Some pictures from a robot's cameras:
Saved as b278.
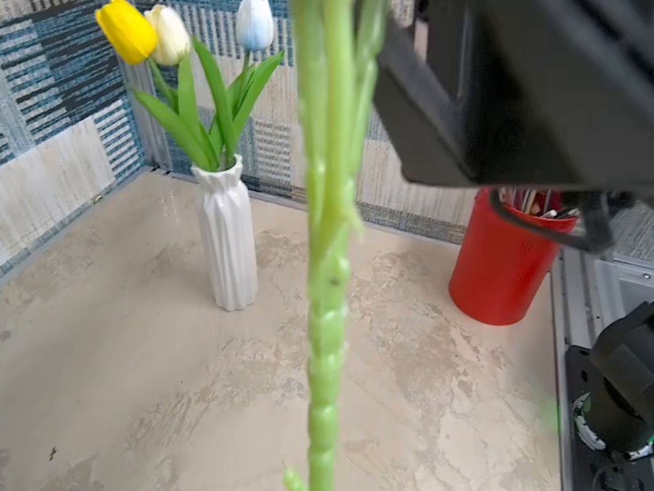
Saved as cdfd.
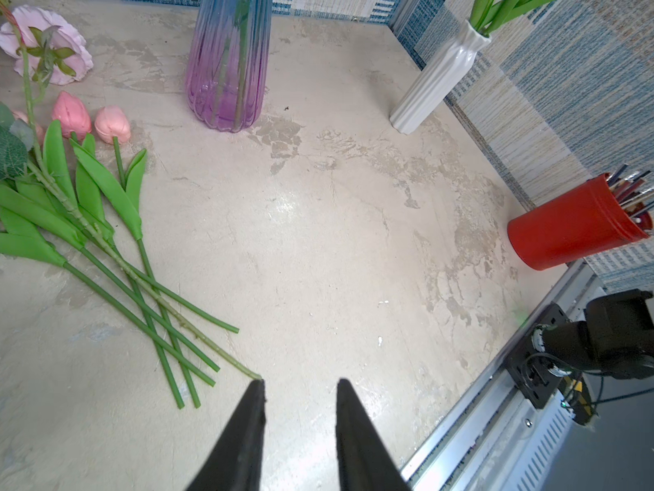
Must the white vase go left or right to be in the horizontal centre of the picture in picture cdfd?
left
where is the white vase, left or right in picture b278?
left
